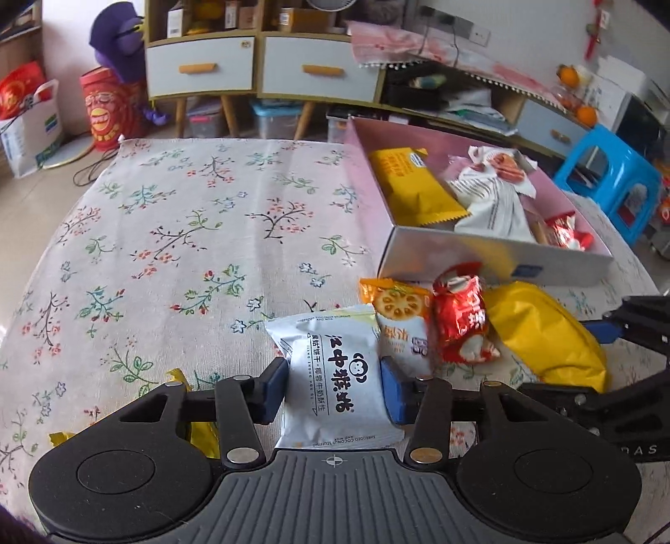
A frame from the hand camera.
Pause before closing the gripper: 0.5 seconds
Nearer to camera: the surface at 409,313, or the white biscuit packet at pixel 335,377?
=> The white biscuit packet at pixel 335,377
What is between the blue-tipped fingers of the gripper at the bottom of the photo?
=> A white packet with dark printed characters is between the fingers.
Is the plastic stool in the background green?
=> No, the stool is blue.
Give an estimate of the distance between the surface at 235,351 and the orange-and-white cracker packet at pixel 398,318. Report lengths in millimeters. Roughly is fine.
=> 97 mm
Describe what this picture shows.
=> A black gripper reaches over a table with a floral cloth, where colourful snack packets lie beside an open box holding more packets, with cabinets and a blue plastic stool behind.
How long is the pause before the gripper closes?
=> 0.5 seconds
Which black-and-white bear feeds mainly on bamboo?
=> The giant panda
